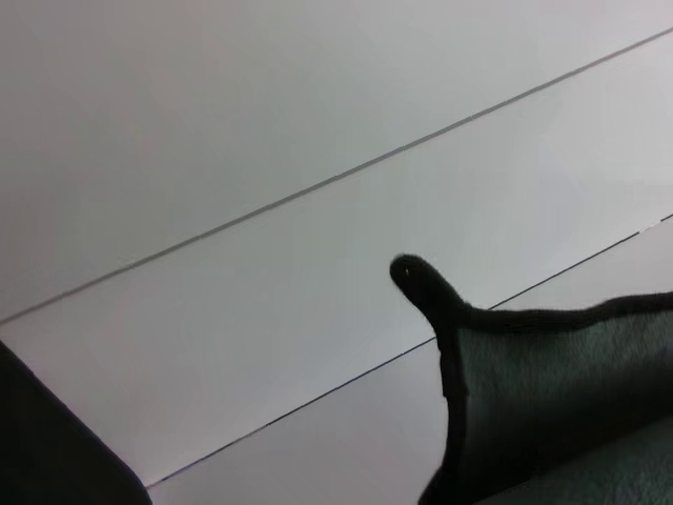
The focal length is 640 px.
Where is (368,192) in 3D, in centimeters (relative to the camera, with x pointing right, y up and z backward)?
(3.7, 6.0, -60.1)

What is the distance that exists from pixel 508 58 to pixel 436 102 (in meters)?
0.069

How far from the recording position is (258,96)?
470mm

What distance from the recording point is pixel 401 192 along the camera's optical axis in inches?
24.45

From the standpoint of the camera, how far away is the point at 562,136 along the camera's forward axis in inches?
26.17

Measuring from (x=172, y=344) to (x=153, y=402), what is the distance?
9.9 centimetres

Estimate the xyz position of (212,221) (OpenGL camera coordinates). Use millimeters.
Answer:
(-99, 29, -546)

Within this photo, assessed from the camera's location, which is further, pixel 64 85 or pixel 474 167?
pixel 474 167

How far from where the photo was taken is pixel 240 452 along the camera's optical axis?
0.819 m

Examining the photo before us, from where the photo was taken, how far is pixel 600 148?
71.6 centimetres

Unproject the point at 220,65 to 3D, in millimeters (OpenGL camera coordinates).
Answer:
(-74, 130, -439)

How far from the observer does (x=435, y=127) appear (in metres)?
0.572

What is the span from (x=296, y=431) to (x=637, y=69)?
572 mm

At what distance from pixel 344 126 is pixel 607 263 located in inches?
22.00

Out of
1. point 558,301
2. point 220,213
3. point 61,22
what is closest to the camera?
point 61,22

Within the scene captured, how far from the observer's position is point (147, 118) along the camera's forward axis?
448mm

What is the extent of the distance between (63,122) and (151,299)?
0.206 meters

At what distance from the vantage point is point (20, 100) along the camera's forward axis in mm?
405

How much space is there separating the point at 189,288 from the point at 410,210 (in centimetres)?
23.2

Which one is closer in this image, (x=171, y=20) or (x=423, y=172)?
(x=171, y=20)

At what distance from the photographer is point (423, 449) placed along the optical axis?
2.673 ft

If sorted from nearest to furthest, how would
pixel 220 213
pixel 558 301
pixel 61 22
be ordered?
pixel 61 22, pixel 220 213, pixel 558 301

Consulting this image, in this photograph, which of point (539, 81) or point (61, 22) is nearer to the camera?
point (61, 22)
